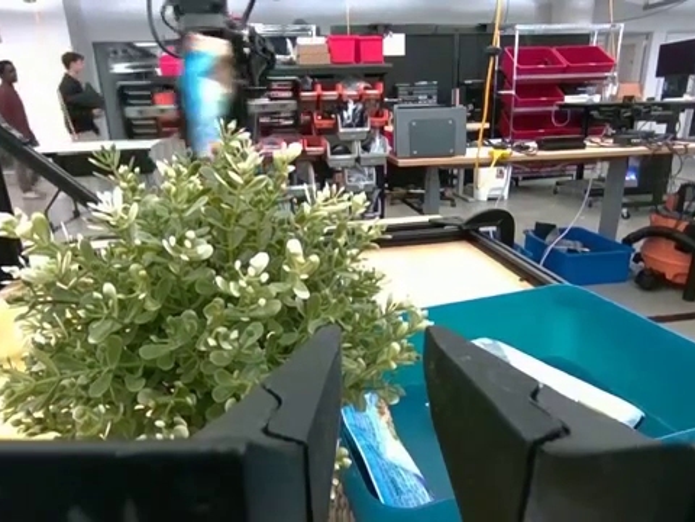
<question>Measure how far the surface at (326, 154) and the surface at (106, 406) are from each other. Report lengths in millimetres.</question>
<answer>2055 millimetres</answer>
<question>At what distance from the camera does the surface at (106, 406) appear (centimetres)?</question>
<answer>15.6 centimetres</answer>
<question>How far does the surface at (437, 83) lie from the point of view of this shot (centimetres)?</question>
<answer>370.1 centimetres</answer>
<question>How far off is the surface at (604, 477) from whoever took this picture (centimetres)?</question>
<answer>4.6 centimetres</answer>
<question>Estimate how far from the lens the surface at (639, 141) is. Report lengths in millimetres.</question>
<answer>2526 millimetres</answer>
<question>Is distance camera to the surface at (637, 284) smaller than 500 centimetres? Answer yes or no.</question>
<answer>yes</answer>
